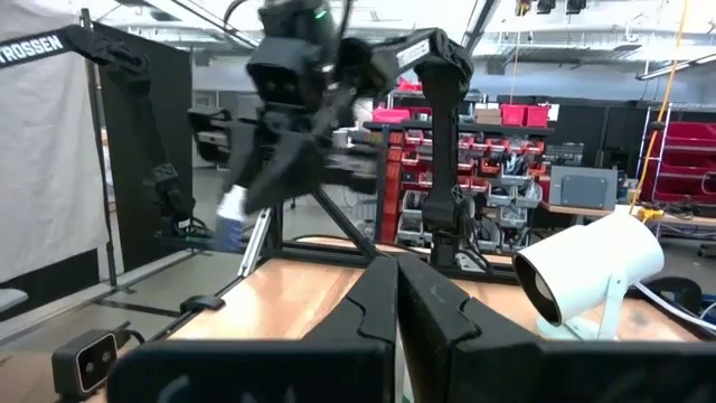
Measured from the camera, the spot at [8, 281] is 6 feet away.
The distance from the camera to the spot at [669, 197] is 11 feet.
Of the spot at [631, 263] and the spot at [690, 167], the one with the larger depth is the spot at [690, 167].
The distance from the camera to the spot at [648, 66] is 13 feet.
